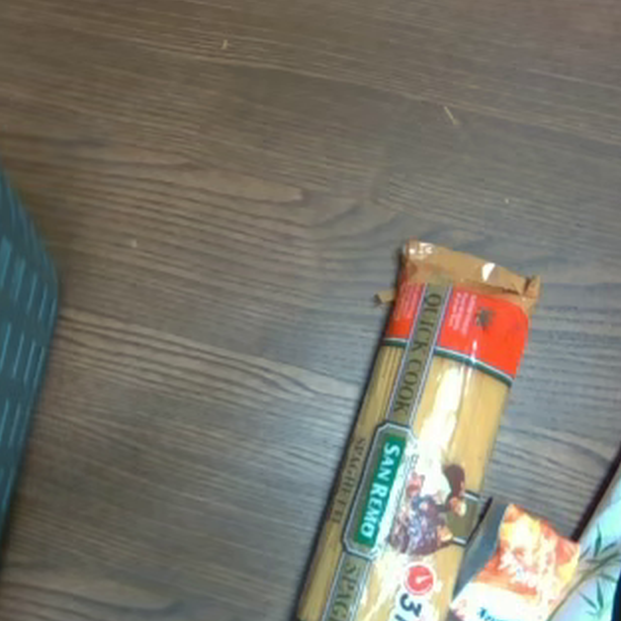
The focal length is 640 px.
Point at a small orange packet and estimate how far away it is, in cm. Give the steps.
Position in the image: (515, 574)
Edges: (469, 552), (557, 602)
Span in the image = sqrt((557 - 469)^2 + (602 - 552)^2) = 101 px
Real span: about 5.7 cm
Distance from the camera = focal length * real span / span in the image = 640 * 5.7 / 101 = 36.1 cm
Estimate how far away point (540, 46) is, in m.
0.47
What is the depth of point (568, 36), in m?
0.47
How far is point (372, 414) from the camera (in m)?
0.40
